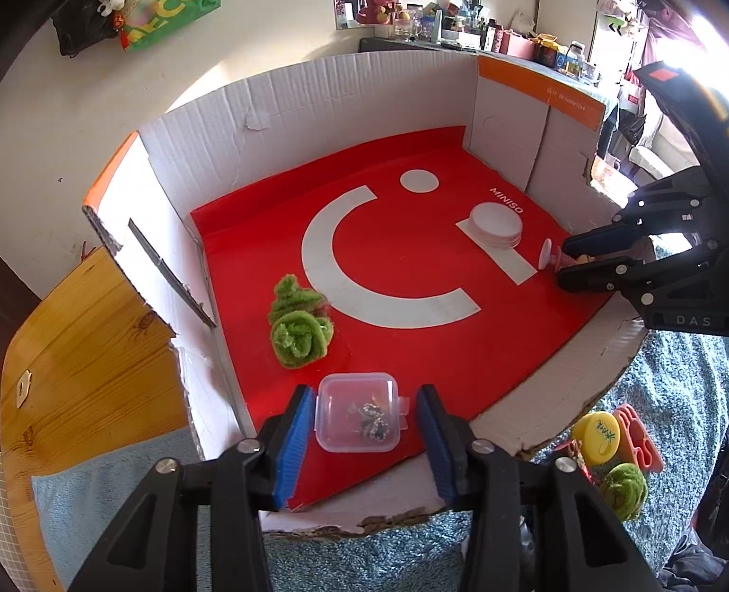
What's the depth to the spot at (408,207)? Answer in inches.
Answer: approximately 8.2in
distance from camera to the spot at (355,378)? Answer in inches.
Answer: approximately 4.7in
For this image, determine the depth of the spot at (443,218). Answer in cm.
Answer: approximately 20.1cm
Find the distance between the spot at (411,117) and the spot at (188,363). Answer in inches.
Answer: approximately 9.5in
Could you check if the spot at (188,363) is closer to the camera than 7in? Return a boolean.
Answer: true
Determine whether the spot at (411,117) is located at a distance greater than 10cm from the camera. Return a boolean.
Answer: true
